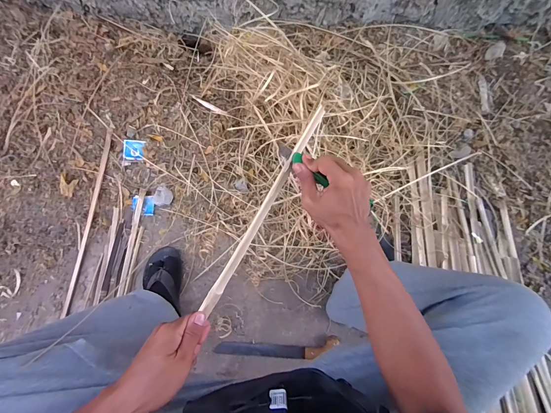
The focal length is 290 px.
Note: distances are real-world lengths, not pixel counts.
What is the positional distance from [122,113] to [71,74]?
0.612ft

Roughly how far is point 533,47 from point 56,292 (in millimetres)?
1635

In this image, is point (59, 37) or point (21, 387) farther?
point (59, 37)

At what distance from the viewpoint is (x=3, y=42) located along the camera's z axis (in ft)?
2.795

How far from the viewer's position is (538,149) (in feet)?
3.028

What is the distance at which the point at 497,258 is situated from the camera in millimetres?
831

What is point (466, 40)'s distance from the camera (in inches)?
37.81

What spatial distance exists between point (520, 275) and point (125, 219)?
3.730ft

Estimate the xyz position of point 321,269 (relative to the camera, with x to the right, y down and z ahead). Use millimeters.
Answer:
(132, 180, 834)

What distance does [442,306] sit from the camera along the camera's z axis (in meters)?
0.451

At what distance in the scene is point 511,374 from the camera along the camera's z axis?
0.385 m

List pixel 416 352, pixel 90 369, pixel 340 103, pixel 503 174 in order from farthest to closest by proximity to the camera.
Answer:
1. pixel 503 174
2. pixel 340 103
3. pixel 90 369
4. pixel 416 352

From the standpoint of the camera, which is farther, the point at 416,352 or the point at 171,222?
the point at 171,222

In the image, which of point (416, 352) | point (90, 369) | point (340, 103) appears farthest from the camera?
point (340, 103)

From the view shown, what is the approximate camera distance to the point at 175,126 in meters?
0.895

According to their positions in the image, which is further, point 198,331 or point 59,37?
point 59,37

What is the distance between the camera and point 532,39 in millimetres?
949

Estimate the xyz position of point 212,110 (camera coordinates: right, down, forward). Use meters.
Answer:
(-0.193, -0.298, 0.905)

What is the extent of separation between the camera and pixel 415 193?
883mm

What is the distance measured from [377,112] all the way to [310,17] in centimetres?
36.9

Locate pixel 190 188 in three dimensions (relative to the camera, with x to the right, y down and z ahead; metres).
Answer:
(-0.255, -0.056, 0.882)

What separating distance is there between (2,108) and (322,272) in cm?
104.9

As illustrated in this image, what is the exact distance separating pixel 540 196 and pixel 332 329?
74.8 centimetres
